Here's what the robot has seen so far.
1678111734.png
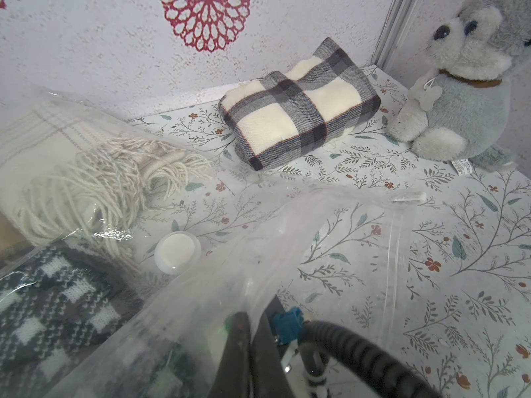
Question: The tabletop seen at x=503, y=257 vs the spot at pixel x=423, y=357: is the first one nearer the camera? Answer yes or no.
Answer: no

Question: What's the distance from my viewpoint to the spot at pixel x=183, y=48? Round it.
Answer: 43 cm

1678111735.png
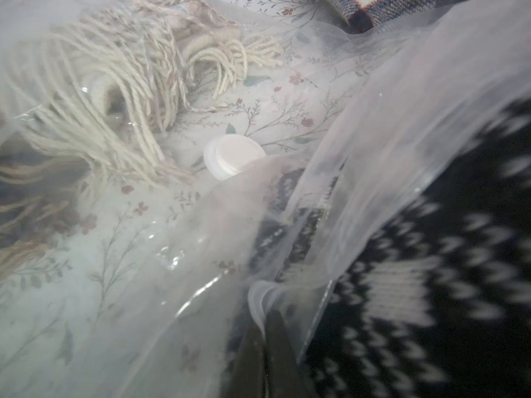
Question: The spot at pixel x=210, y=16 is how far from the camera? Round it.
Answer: 22 cm

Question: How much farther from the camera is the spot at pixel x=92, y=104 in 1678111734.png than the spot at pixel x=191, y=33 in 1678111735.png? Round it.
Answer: 22 cm

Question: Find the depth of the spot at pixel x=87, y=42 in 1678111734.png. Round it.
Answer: 36 cm

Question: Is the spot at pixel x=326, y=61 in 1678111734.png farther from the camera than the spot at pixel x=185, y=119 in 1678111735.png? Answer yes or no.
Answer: yes

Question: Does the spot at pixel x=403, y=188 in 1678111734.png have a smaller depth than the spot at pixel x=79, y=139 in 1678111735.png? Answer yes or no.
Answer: no

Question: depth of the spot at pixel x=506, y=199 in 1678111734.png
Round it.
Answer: 35 cm

